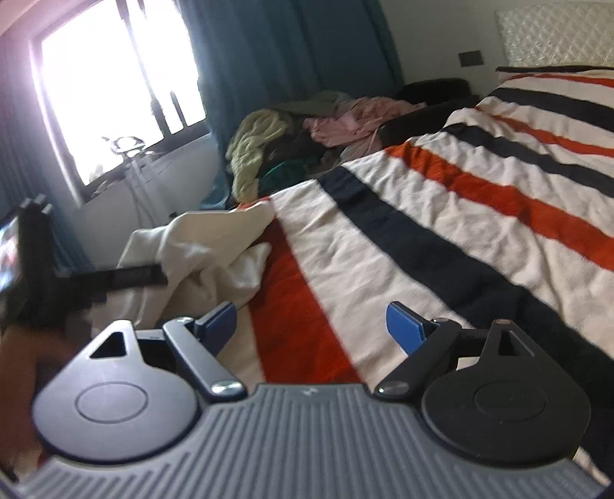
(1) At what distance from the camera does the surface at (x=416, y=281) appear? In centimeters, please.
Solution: 33.0 centimeters
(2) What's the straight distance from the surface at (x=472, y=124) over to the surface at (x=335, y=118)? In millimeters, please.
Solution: 856 millimeters
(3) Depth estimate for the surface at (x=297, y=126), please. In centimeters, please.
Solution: 145.8 centimeters
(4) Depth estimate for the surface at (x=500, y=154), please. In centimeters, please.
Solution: 54.1 centimeters
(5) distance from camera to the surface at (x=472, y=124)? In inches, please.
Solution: 26.6 inches
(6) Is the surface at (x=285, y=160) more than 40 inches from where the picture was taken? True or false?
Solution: true
